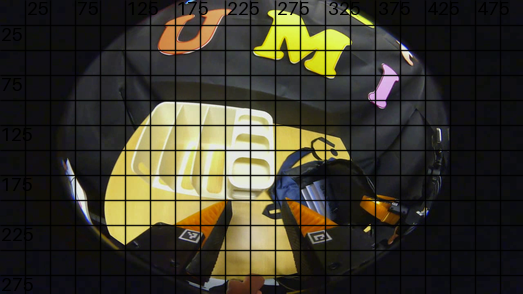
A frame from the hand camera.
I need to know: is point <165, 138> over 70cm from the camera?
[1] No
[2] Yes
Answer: 1
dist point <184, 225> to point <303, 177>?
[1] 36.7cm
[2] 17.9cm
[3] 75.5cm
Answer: 1
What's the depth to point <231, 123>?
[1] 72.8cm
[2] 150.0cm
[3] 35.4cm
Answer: 3
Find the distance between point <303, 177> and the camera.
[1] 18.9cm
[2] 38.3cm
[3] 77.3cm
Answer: 2
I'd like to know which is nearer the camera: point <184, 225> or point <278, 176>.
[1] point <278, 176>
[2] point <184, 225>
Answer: 2
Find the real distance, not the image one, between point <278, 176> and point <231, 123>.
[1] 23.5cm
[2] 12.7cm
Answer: 1
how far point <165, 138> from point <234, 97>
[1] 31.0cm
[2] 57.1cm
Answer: 1
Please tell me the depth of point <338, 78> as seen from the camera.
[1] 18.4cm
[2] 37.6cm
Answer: 2
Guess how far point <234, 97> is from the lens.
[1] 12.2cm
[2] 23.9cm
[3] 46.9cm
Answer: 3
